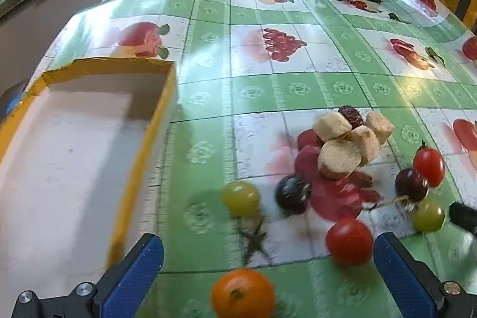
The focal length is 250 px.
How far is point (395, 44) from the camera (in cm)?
33.6
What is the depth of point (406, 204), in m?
0.18
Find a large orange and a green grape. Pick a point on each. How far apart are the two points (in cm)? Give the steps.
Large orange: pixel (243, 300), depth ≈ 11.2 cm
Green grape: pixel (240, 196), depth ≈ 16.1 cm
Gap across the image ≈ 4.8 cm
Depth gap = 16.1 - 11.2 = 4.9 cm
Distance = √(gap across the image² + depth gap²) = √(4.8² + 4.9²) = 6.9 cm
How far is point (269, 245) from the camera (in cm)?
16.0
